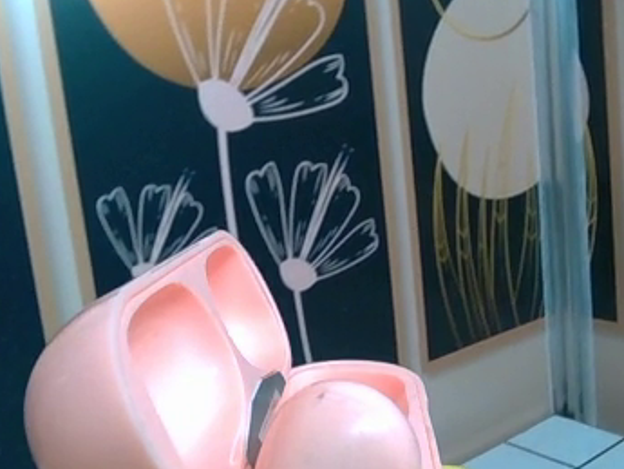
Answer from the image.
Prompt: Could you figure out which of the salmon case near (145, 410) and the point at (37, 203) is farther away?
Response: the point at (37, 203)

Prompt: Is the point at (179, 2) nearer the camera than the point at (567, 69), or is it the reverse?
Response: the point at (179, 2)

Prompt: Seen from the camera, which is farther off, the point at (460, 125) or the point at (114, 200)?
Response: the point at (460, 125)

Prompt: Say the depth of the point at (321, 239). Answer in mm. A rough figure will do.
Response: 693 mm

Prompt: Report the depth value at the point at (232, 312). Answer in mm. A rough figure will do.
Response: 100 mm

